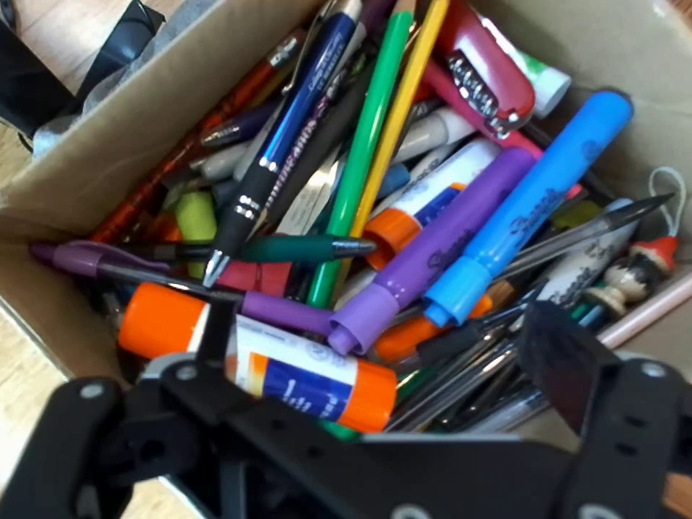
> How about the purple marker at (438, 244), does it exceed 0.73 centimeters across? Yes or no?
yes
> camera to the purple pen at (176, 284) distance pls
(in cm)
It's 20.8 centimeters away.
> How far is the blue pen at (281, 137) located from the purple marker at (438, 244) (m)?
Around 0.074 meters, point to point.
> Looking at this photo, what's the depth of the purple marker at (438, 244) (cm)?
That's 20.7 centimeters.
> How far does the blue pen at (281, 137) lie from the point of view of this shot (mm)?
Looks like 206 millimeters.
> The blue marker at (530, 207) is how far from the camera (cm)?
20.7 centimeters.
